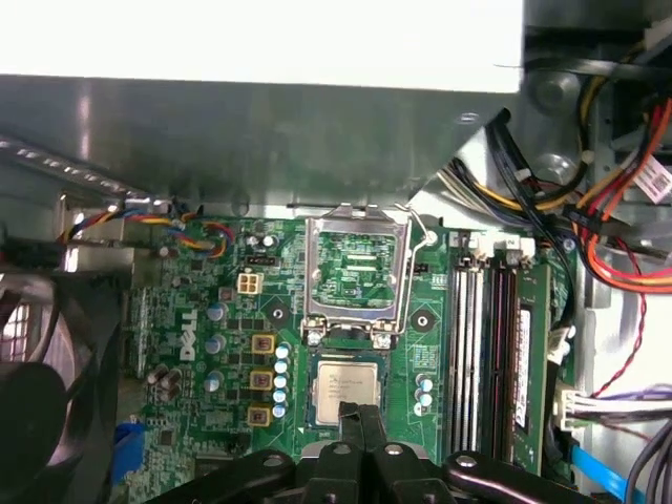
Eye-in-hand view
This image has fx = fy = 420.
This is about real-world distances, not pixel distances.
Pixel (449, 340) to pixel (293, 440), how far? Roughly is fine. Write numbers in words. Ten centimetres.
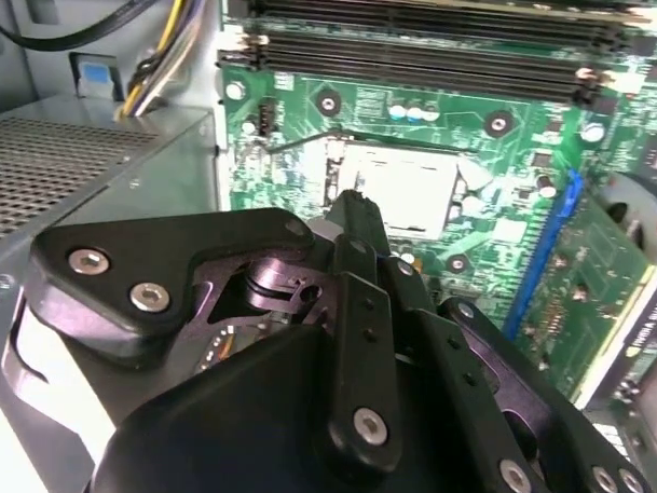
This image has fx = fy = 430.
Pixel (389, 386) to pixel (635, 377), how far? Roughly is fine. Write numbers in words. Twenty-five centimetres.
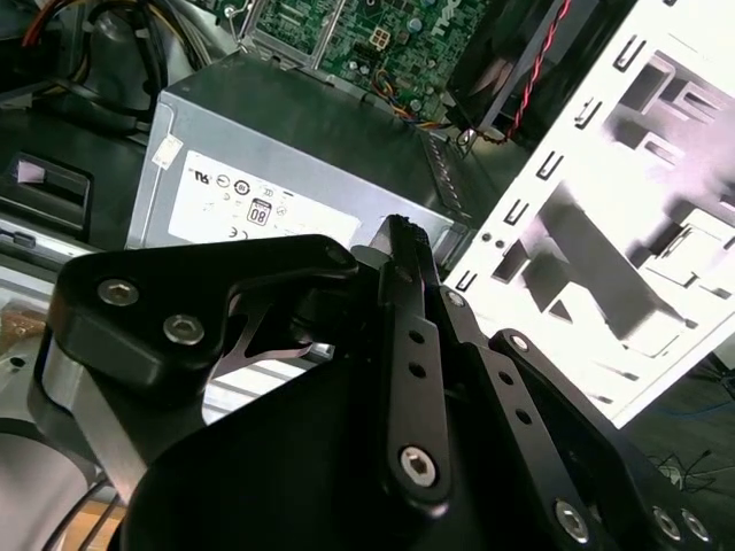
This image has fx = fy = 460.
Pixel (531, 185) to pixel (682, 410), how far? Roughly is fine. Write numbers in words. Two hundred centimetres.
